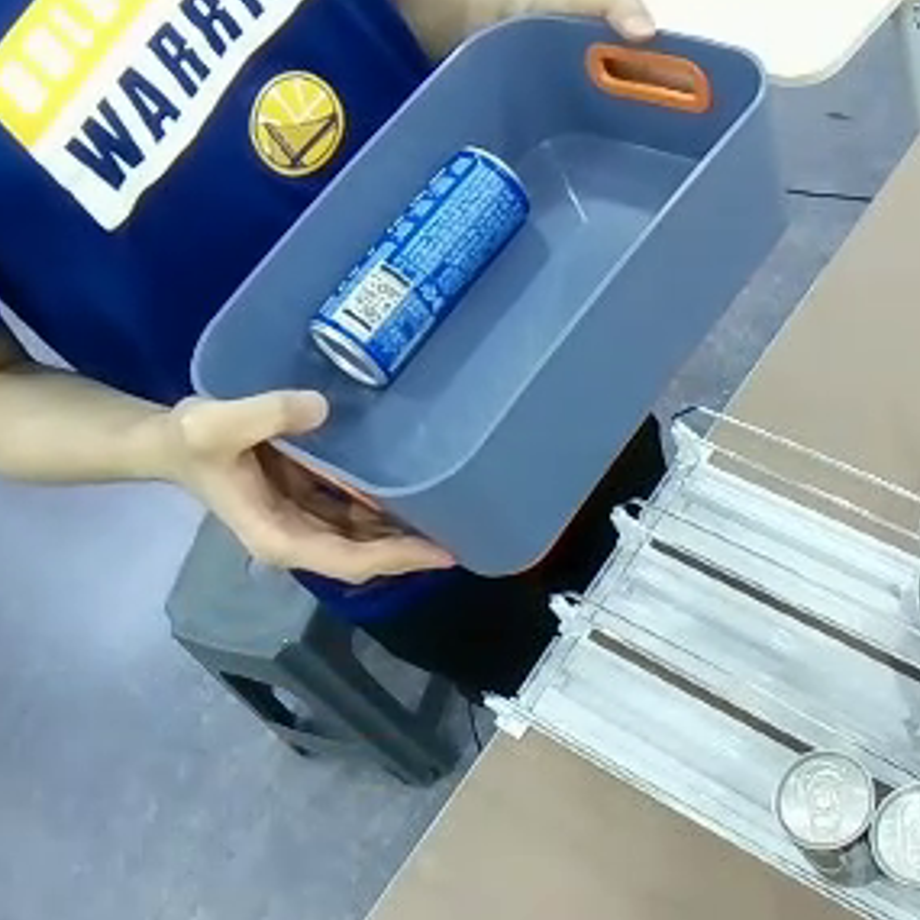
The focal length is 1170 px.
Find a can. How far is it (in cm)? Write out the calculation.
Location: (411, 276)
Edges: (386, 237), (461, 299)
Apparent size = sqrt((461 - 386)**2 + (299 - 237)**2) = 97 px
Physical size ~ 5.1 cm
Depth = focal length * physical size / apparent size = 1170 * 5.1 / 97 = 61.5 cm
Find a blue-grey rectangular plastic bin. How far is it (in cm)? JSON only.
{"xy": [644, 146], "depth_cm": 61.6}
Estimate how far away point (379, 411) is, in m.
0.597
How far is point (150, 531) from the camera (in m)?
2.185
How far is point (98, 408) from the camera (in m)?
0.602
